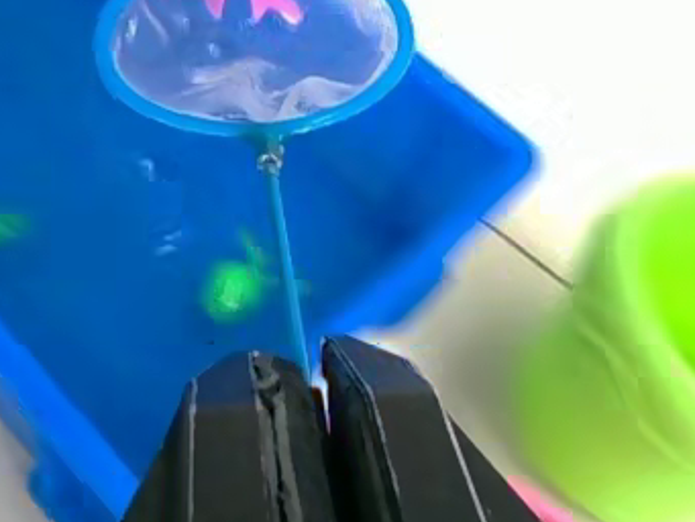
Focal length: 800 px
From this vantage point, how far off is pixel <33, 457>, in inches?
It's about 10.0 inches away.

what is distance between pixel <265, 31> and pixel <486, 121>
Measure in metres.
Somewhere around 0.130 metres.

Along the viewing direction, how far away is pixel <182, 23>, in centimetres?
The depth is 18.9 centimetres.

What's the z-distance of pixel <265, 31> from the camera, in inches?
About 7.5 inches from the camera.

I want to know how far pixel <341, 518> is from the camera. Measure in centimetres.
Looks like 7.0 centimetres.

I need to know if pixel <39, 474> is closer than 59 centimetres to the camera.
yes

